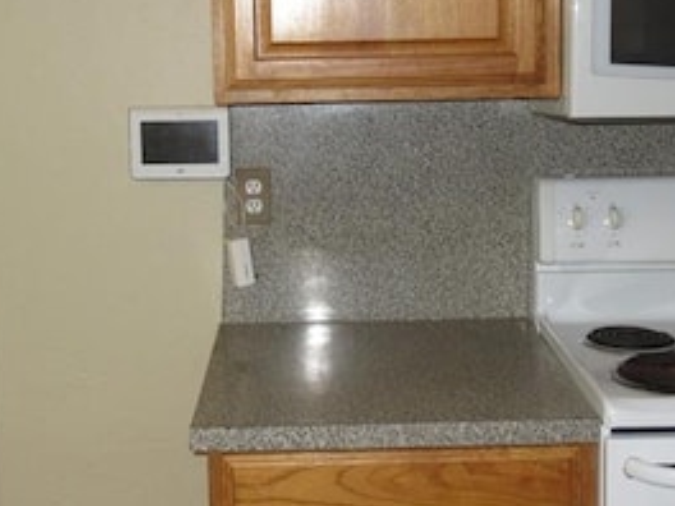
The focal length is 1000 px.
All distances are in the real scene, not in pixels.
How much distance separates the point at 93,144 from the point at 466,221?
77 centimetres

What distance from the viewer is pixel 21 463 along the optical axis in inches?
82.7

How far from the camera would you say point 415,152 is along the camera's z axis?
6.61 ft

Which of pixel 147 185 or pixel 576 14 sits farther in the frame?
pixel 147 185

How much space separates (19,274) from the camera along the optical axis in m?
2.04

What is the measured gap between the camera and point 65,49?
195cm

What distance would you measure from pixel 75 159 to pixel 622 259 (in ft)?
3.61

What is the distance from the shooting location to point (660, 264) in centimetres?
197

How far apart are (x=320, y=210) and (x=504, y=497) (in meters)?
0.70

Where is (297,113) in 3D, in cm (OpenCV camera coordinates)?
(-8, -28, 199)

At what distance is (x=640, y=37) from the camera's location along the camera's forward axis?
1.67m

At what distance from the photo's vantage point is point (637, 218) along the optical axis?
1.95 meters

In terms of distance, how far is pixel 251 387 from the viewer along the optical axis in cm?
171

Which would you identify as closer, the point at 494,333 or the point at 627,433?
the point at 627,433

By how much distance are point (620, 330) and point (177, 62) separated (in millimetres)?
999

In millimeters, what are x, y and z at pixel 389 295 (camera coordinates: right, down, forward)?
(106, 83, 2063)

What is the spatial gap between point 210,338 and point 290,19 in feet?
2.34

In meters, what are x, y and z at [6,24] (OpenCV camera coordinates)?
(-0.66, -0.45, 1.94)

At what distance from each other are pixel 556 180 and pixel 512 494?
65 cm

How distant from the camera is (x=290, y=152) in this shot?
2.01 m
